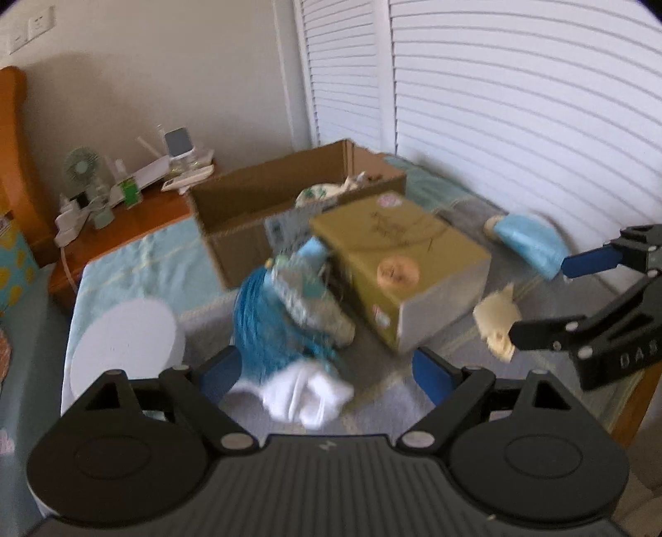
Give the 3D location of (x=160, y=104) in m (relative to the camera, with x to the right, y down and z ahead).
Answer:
(-0.495, -0.511, 0.703)

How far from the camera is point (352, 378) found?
21.8 centimetres

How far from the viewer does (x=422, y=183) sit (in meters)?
0.424

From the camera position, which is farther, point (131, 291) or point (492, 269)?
point (131, 291)

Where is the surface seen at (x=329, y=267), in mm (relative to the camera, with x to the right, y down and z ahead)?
(1, -8, 265)

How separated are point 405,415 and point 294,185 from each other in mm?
322

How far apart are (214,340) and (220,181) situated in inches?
8.09

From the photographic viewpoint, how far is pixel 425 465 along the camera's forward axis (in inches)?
2.01

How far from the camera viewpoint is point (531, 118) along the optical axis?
0.272 m

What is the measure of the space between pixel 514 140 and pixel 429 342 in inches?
11.32

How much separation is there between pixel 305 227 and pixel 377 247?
91 millimetres

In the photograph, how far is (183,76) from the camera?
688mm

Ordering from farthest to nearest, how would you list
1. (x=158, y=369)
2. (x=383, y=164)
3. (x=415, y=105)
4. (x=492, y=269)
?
(x=415, y=105) → (x=383, y=164) → (x=492, y=269) → (x=158, y=369)

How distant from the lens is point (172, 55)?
633mm

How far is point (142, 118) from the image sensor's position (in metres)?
0.699

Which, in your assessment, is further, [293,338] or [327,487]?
[293,338]

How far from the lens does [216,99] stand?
2.559 feet

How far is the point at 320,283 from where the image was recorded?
227 mm

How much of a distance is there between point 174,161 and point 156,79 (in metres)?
0.276

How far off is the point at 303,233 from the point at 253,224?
5.3 cm

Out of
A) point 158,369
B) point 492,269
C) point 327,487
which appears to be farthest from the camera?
point 492,269

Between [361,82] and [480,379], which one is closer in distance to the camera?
[480,379]

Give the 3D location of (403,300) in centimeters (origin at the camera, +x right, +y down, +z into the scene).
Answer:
(4.7, 1.4, 19.0)
